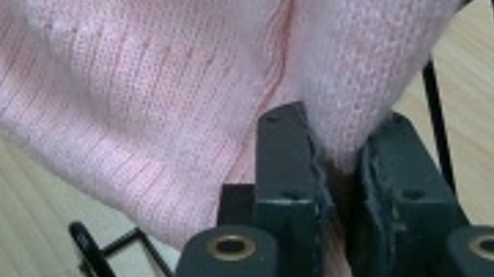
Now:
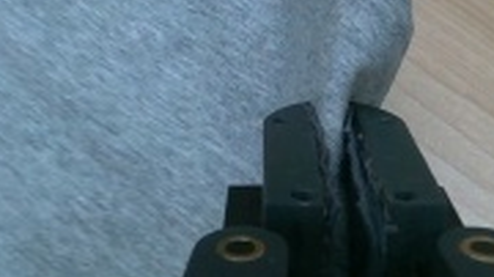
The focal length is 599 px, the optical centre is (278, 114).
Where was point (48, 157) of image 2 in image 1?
out of view
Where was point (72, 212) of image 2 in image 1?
out of view
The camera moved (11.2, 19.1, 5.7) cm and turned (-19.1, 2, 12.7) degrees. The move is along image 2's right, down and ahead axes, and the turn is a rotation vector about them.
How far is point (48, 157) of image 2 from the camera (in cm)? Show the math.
Same point in image 1: out of view, so can't triangulate
Depth ≈ 16.2 cm
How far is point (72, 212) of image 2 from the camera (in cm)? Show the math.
Same point in image 1: out of view, so can't triangulate
Depth ≈ 15.5 cm
